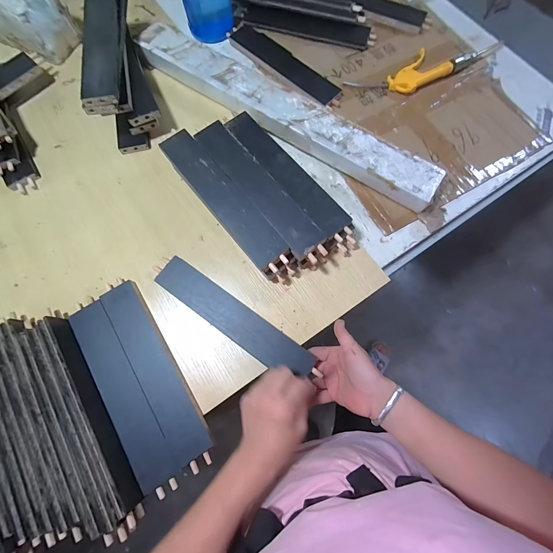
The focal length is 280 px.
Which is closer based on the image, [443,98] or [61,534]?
[61,534]

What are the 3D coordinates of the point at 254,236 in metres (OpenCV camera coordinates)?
(-0.034, -0.061, 0.432)

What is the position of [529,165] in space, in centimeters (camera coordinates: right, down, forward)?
(48.1, -21.2, 54.0)

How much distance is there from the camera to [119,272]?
48.3cm

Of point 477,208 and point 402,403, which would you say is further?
point 477,208

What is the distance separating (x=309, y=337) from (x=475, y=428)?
1194 mm

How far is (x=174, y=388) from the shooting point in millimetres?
424

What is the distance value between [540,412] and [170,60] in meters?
1.75

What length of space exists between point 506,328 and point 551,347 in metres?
0.20

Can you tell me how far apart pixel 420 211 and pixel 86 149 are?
25.43 inches

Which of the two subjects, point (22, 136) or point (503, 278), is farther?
point (503, 278)

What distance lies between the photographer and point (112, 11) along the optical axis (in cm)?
52.3

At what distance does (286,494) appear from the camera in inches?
13.27

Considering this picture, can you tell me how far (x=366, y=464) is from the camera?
0.35 meters

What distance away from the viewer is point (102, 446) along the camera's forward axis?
370 millimetres

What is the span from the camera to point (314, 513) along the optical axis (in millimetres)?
254

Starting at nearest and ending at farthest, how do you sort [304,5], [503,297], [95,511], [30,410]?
[95,511]
[30,410]
[304,5]
[503,297]

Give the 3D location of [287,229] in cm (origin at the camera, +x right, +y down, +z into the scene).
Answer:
(1.8, -7.2, 43.4)

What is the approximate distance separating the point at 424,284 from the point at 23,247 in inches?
54.70

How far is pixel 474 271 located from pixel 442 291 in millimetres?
183

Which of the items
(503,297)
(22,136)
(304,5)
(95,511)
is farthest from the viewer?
(503,297)

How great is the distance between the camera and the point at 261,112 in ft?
1.74

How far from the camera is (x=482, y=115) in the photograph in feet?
1.88
